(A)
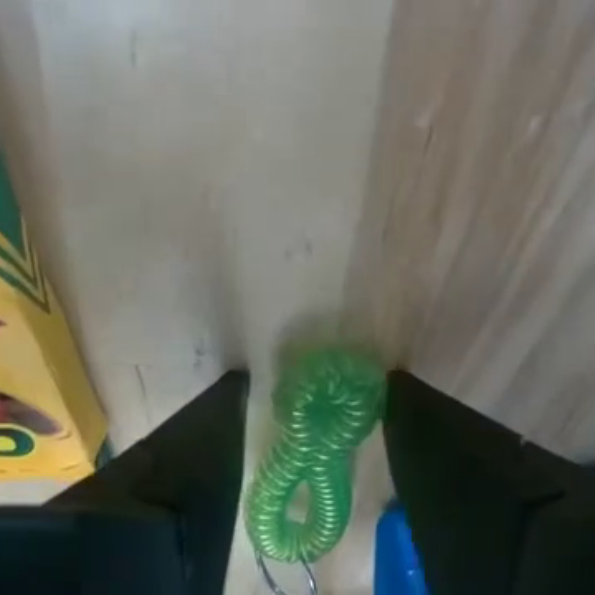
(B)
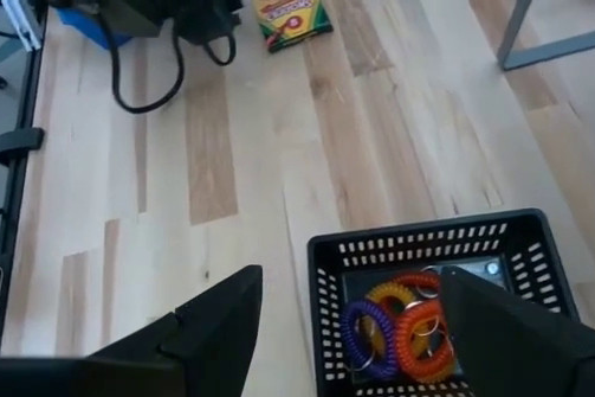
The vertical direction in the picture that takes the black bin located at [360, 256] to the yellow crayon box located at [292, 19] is up.
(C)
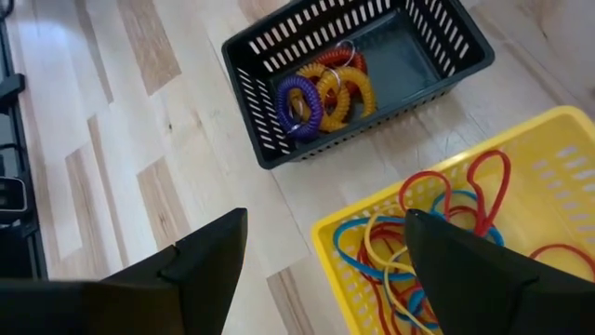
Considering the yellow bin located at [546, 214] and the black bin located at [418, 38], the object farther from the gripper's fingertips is the black bin.
